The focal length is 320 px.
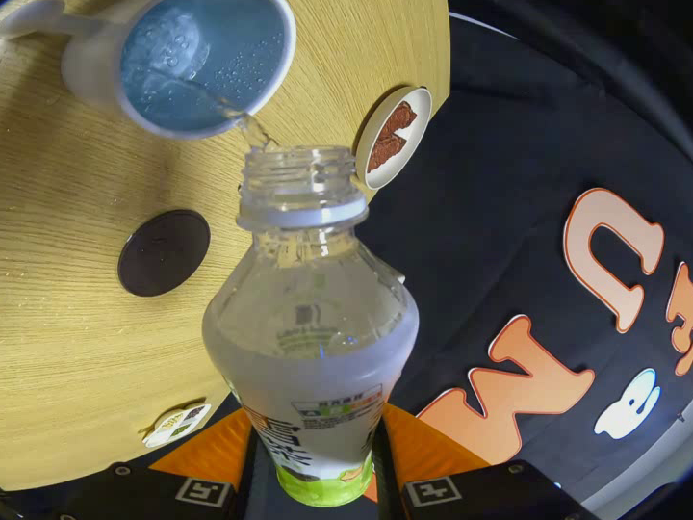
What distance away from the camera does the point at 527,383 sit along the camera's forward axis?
522mm

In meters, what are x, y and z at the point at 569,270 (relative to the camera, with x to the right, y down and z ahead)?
(0.473, 0.019, 0.547)

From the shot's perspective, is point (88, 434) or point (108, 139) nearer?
point (108, 139)

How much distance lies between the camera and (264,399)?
2.91 inches

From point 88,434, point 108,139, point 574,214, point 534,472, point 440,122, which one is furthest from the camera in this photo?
point 440,122

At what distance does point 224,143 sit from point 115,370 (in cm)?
37.5

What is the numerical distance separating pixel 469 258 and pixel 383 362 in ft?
1.891

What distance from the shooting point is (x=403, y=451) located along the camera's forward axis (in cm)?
9.2

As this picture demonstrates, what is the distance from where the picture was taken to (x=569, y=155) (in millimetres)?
589

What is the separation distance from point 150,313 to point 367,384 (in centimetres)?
35.6

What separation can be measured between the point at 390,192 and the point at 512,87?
532 millimetres

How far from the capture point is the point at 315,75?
288 millimetres

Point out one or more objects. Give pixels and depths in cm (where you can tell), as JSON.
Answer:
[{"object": "dark round coaster", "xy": [164, 252], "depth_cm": 27.7}, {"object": "bottle", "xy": [311, 316], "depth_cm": 7.3}, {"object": "handle", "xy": [30, 16]}, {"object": "cup", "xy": [189, 57]}]

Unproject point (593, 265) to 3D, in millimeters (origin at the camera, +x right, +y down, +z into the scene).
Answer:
(542, 6, 534)

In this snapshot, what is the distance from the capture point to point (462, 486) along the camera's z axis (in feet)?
0.203

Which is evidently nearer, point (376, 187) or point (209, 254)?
point (209, 254)

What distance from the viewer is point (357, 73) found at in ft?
1.090

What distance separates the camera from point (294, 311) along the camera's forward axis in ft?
0.239
